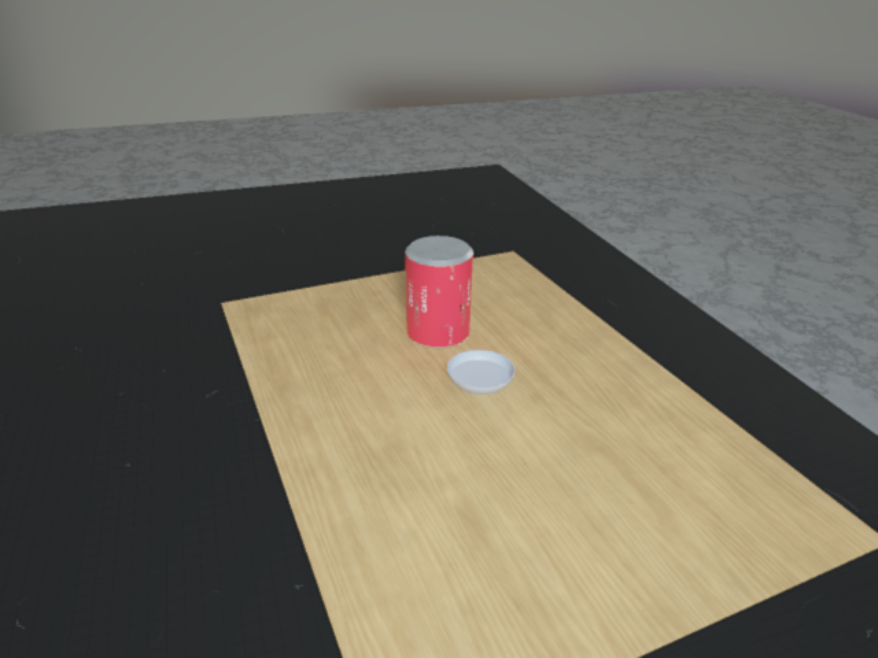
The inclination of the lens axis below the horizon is 31°.
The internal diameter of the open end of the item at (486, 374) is 2.7 inches.
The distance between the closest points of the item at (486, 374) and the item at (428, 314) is 1.1 inches.
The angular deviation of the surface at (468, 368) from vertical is 88°.
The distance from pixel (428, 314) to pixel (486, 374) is 3.6 inches.
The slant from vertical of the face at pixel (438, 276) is 0°.
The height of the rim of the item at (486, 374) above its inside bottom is 0.4 inches.
